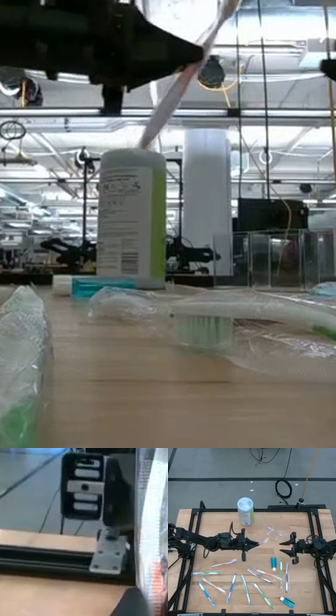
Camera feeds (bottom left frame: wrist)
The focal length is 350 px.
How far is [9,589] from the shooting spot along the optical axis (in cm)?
54.3

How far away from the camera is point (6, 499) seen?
143.86 inches

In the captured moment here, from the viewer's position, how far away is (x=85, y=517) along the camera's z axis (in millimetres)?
305

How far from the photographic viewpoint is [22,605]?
504 millimetres

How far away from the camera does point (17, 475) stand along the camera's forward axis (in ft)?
14.81

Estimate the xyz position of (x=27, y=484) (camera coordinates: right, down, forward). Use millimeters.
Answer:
(-647, -547, 4170)

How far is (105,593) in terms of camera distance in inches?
20.94

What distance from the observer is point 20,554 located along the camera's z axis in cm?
62.4

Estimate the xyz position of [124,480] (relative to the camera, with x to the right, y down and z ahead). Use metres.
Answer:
(0.031, -0.039, 0.263)

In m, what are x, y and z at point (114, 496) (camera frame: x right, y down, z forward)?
(0.025, -0.027, 0.269)

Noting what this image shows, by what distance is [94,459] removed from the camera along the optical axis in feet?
0.98

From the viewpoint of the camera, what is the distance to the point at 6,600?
518 mm

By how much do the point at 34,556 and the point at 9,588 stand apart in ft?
0.30
